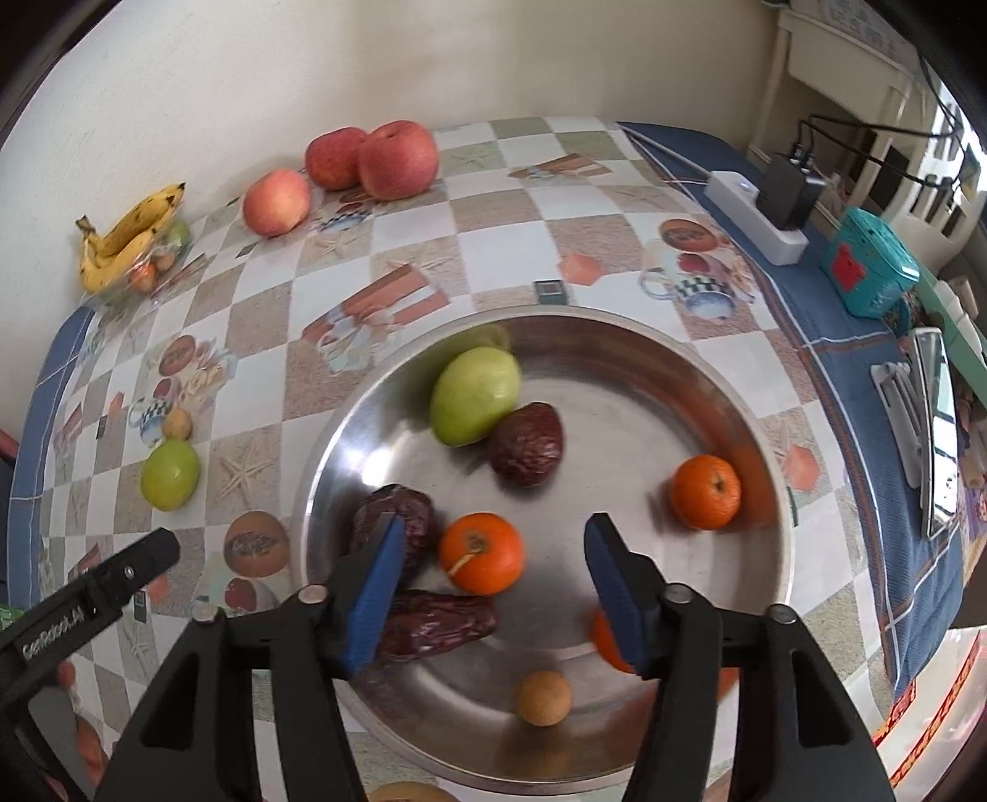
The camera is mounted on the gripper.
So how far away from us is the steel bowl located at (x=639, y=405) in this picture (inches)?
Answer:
7.5in
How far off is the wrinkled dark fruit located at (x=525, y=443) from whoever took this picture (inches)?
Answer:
6.3in
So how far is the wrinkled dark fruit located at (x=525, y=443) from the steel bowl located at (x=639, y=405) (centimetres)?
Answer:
7.2cm
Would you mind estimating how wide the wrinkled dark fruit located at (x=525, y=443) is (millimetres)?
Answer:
35mm
